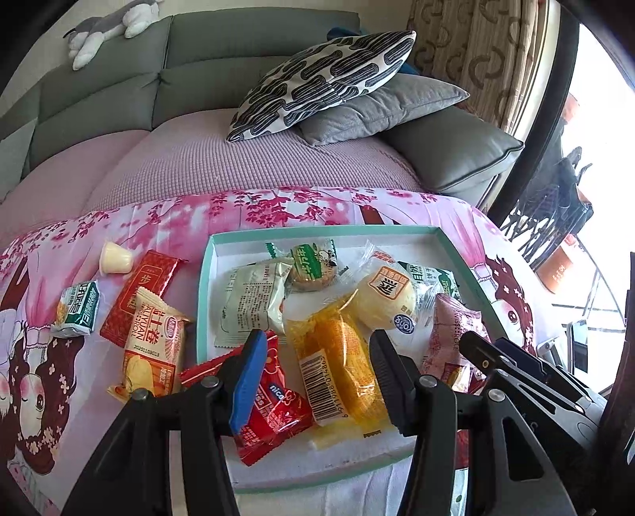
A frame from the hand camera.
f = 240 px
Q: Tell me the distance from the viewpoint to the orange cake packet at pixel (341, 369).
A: 144 millimeters
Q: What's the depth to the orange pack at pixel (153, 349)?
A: 147 millimeters
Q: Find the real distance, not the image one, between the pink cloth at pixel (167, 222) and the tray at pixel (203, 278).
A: 140 millimeters
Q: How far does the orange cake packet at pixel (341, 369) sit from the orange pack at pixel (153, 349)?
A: 138 millimeters
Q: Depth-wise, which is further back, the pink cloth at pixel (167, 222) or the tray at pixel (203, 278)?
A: the pink cloth
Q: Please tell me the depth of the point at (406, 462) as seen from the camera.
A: 144 millimeters
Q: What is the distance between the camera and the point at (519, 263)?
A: 333 millimeters
